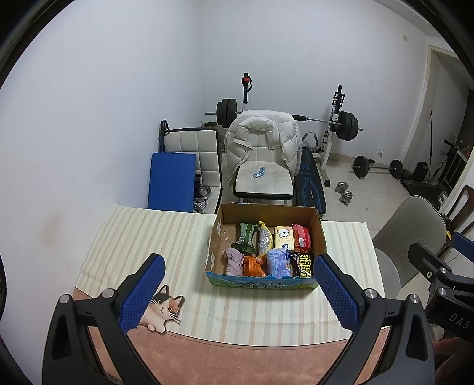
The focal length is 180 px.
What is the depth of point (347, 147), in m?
2.17
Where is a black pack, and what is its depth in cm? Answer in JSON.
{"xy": [304, 262], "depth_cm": 55.0}
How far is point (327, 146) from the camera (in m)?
1.95
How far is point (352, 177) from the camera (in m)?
2.10
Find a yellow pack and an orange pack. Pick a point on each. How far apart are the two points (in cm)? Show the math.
Yellow pack: pixel (283, 237), depth ≈ 60.3 cm
Orange pack: pixel (253, 266), depth ≈ 53.3 cm
Offset across the image ≈ 13.3 cm
Depth offset = 60.3 − 53.3 = 7.0 cm
Total distance = √(offset across the image² + depth offset²) = √(13.3² + 7.0²) = 15.0 cm
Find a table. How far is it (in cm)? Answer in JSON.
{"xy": [166, 237], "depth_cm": 67.2}
